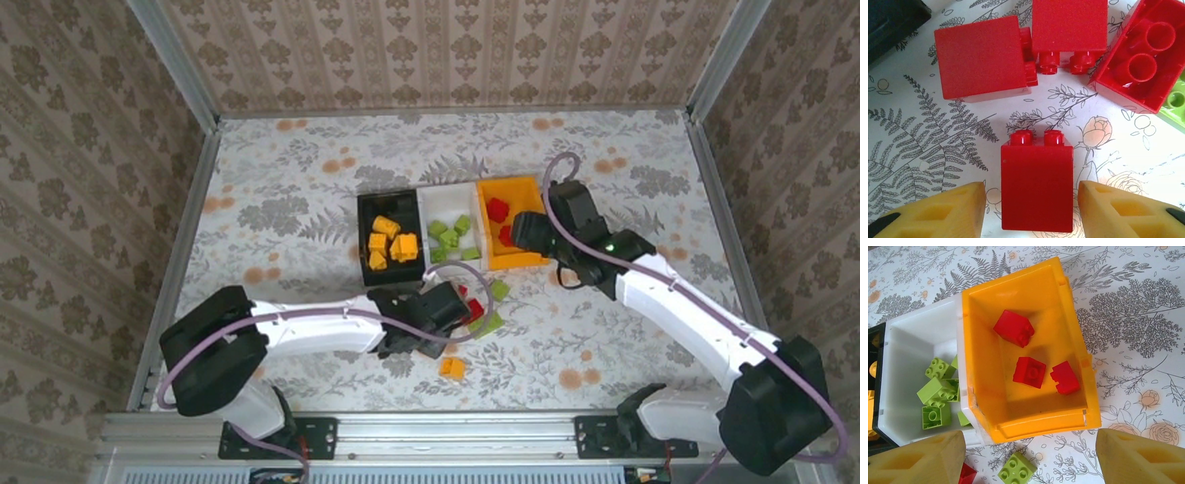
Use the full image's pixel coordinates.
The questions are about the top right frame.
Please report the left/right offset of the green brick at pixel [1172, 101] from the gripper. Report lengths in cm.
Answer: Right 7.2 centimeters.
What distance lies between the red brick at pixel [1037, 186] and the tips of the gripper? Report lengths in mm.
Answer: 11 millimeters.
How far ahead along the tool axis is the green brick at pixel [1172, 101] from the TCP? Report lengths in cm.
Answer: 2.3 centimeters.
